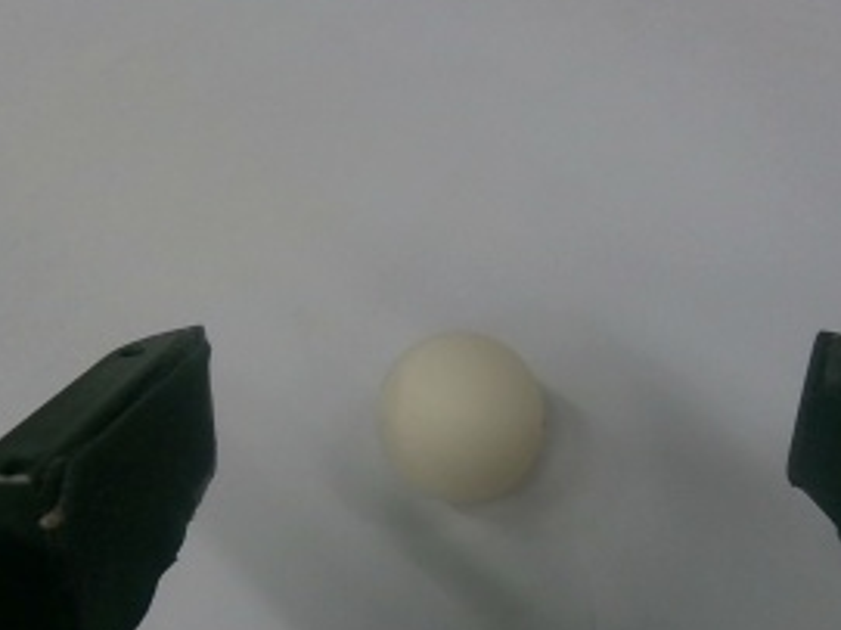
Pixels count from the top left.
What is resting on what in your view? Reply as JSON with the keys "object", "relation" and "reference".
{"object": "round cream-coloured object", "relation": "on", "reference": "pale grey surface"}
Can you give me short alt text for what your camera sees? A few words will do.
Cream ball between dark gripper fingers
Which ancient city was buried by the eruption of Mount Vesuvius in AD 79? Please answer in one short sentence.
The eruption of Mount Vesuvius buried the Roman city of Pompeii.
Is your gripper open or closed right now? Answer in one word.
Open
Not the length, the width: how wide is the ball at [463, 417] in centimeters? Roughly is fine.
4
